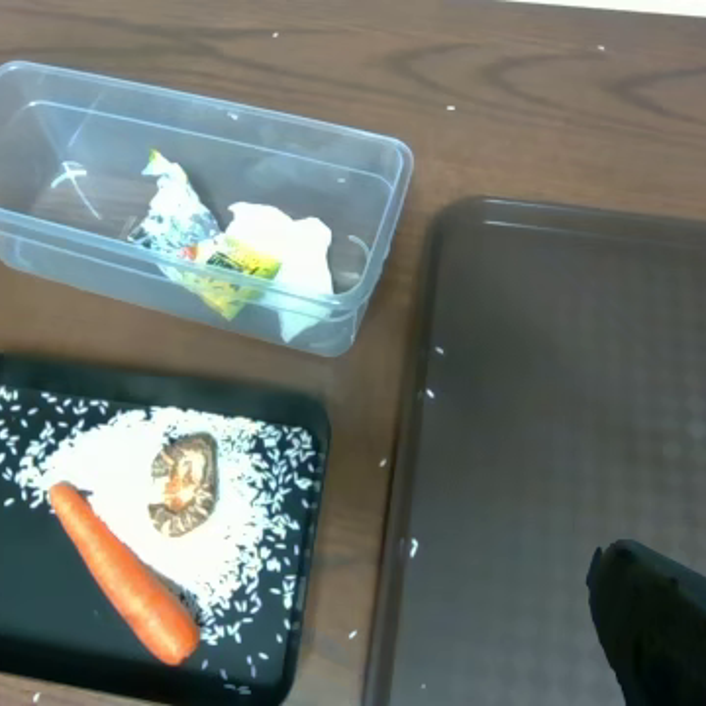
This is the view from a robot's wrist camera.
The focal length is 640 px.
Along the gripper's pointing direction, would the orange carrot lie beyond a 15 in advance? no
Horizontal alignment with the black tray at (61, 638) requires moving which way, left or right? left
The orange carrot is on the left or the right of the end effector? left
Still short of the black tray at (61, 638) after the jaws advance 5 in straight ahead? yes
